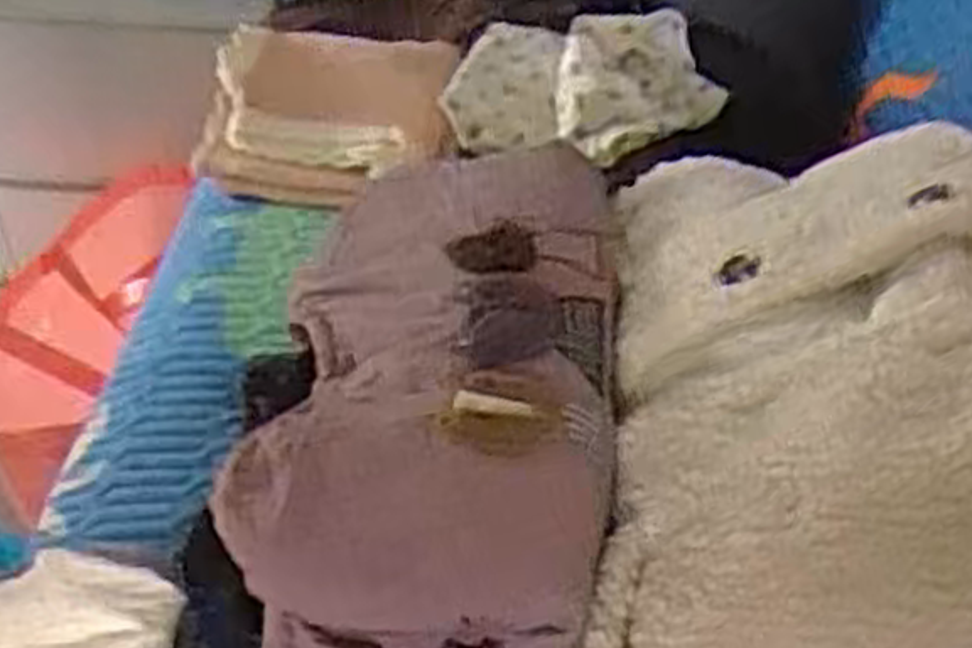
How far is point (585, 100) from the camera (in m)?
1.004
